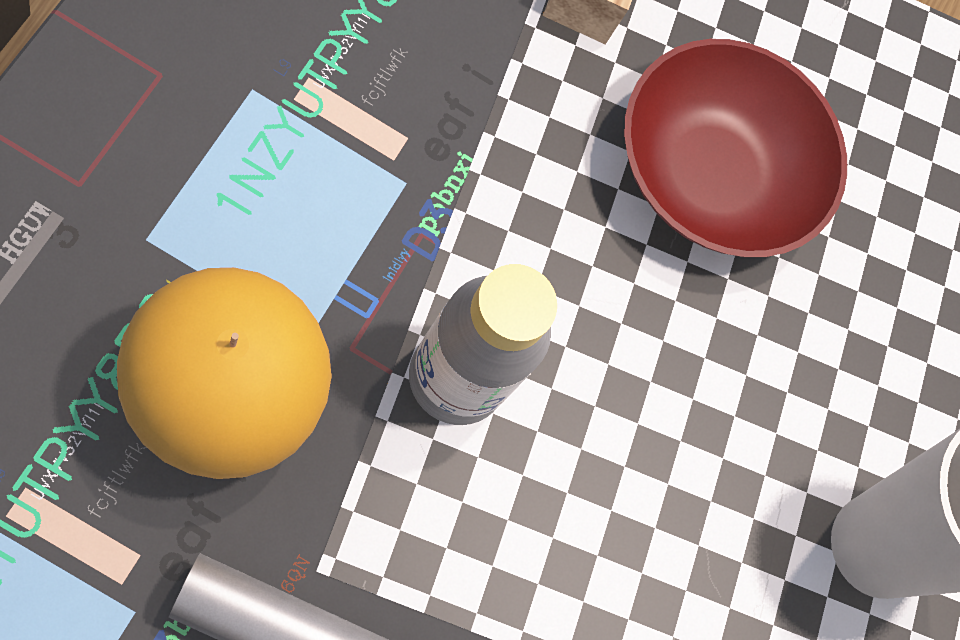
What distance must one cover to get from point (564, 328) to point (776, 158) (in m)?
0.139

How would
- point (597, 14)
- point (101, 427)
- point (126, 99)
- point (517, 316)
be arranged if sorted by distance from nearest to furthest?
1. point (517, 316)
2. point (101, 427)
3. point (126, 99)
4. point (597, 14)

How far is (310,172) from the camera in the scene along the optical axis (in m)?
0.652

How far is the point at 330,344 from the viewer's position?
630mm

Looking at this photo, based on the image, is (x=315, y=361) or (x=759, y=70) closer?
(x=315, y=361)

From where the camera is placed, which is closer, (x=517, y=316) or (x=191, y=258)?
(x=517, y=316)

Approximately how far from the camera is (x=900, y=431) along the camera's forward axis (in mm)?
681

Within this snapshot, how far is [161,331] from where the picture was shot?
0.544 m

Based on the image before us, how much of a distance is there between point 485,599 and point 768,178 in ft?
0.800

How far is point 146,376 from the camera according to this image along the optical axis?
1.781ft

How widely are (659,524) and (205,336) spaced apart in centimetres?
21.9

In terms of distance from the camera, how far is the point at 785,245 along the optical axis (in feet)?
2.171

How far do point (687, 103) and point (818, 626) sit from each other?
24.7 centimetres

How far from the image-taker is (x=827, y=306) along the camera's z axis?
2.271 feet

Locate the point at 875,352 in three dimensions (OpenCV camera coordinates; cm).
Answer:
(18.4, 1.5, 69.1)

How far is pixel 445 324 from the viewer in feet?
1.864

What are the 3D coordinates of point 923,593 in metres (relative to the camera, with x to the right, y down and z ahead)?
(0.184, 0.113, 0.614)
